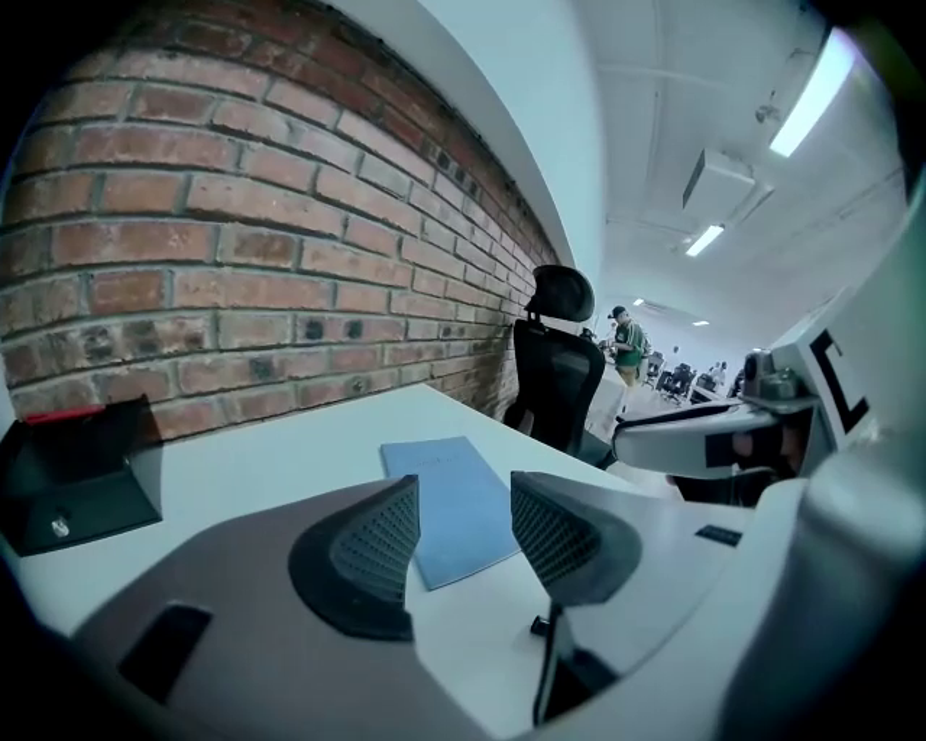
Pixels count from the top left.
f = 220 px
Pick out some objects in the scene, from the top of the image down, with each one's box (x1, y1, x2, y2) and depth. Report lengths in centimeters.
1. black office chair: [504, 265, 615, 469], 75.6 cm
2. black office chair: [644, 353, 664, 389], 429.9 cm
3. blue folder: [381, 437, 519, 590], 24.1 cm

